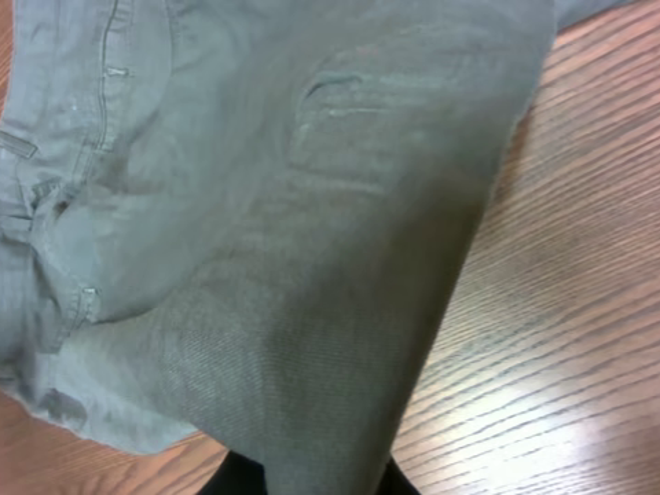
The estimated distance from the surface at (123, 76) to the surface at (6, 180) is 6 inches.
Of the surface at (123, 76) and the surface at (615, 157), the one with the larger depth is the surface at (123, 76).
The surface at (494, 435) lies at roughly 13 inches from the camera.
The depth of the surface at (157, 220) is 14 inches.
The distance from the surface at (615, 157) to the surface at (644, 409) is 6 inches.
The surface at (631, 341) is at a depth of 11 inches.
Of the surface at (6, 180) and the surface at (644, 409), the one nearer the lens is the surface at (644, 409).
